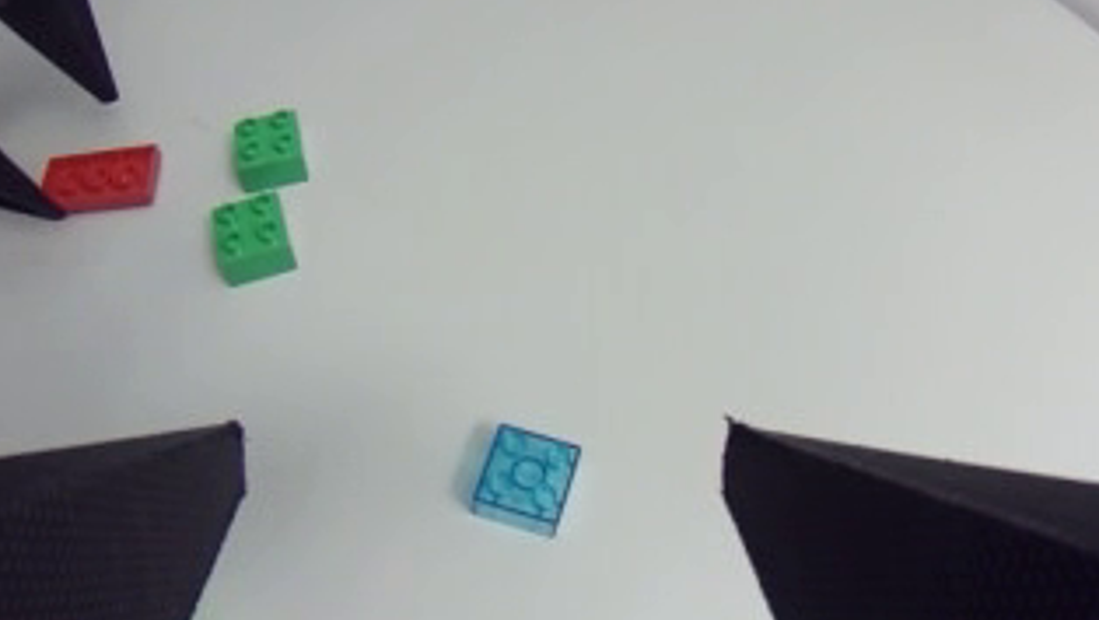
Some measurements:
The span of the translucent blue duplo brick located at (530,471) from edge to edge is 0.03 m.
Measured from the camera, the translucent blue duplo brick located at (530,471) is 0.27 m away.
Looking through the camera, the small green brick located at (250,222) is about 0.33 m away.
